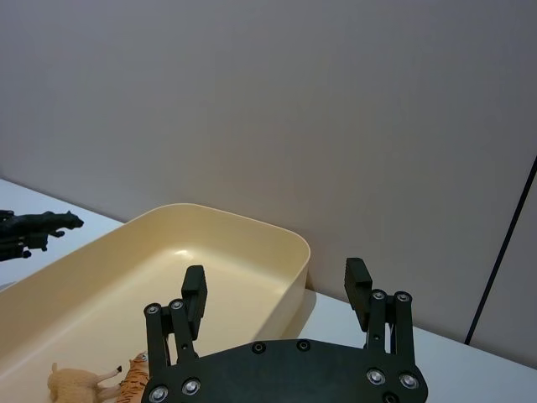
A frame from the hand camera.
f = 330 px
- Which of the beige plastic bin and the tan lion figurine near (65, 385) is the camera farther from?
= beige plastic bin
